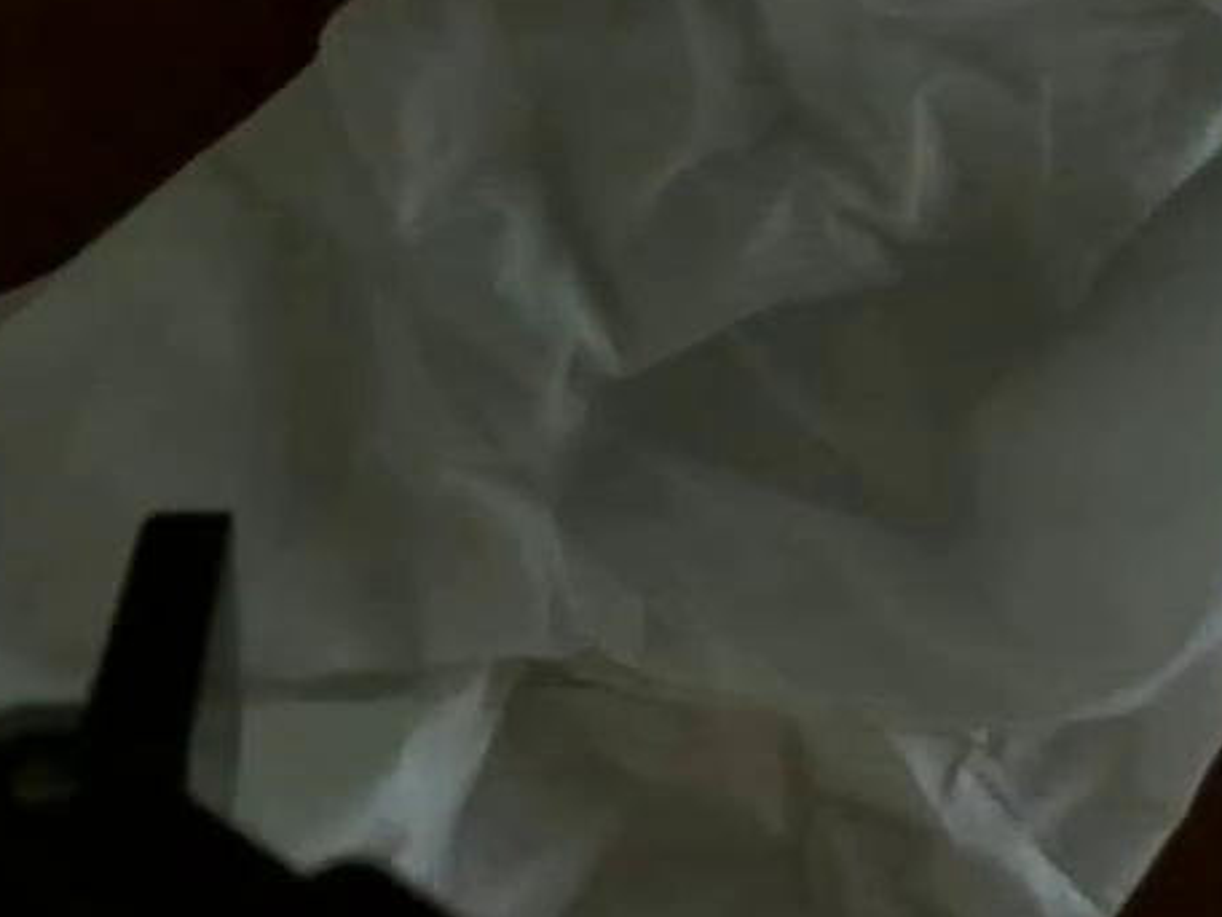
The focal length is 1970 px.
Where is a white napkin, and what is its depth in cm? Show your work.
Position in the image: (778, 325)
Edge pixels: (301, 77), (1153, 853)
Size in the image = sqrt((1153 - 301)**2 + (853 - 77)**2) = 1152 px
Actual size ~ 15.4 cm
Depth = focal length * actual size / size in the image = 1970 * 15.4 / 1152 = 26.3 cm
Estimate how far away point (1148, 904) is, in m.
0.285
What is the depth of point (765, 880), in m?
0.278
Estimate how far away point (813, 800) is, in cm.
27.0
